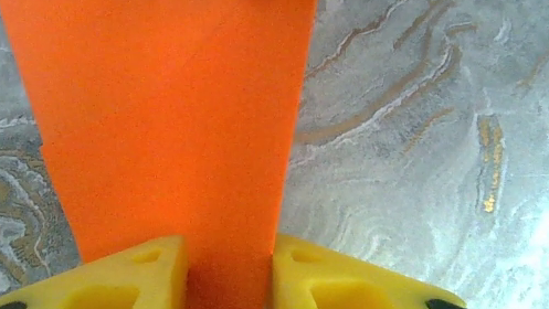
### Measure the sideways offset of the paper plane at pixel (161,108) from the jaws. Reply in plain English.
Approximately 16 mm to the left.

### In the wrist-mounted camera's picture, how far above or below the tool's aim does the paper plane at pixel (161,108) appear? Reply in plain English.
The paper plane at pixel (161,108) is 21 mm up.

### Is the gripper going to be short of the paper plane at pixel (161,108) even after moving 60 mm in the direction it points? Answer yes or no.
no

